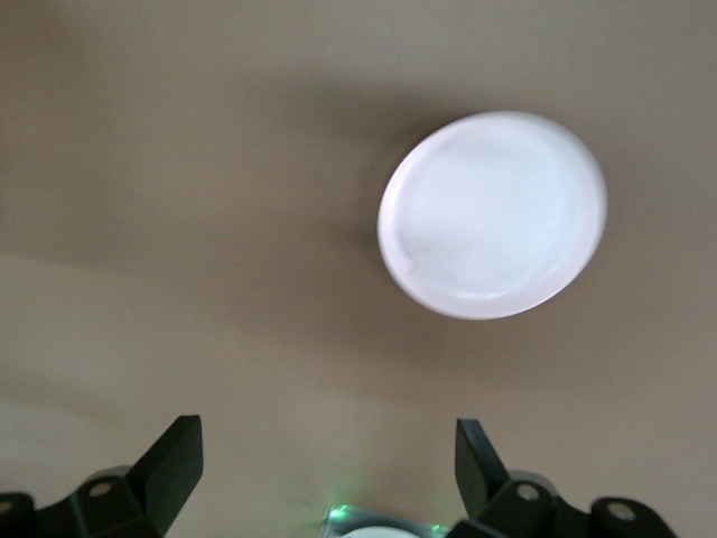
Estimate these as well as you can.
Check whether the distance from the camera to the pink plate at (493, 214) is below 20 cm. Write 1 for yes and 0 for no.
0
For this image, determine the depth of the spot at pixel (27, 146). (Unit: centimeters) No need to be exact. Reply in plain English.
Depth: 41 cm.
Compute the depth of the spot at pixel (668, 332) in camera coordinates. (Unit: centimeters) No need to be exact. Reply in plain English.
Around 42 cm.
Is the spot at pixel (315, 251) farther from the camera than the spot at pixel (437, 112)? Write 1 for yes and 0 for no.
1
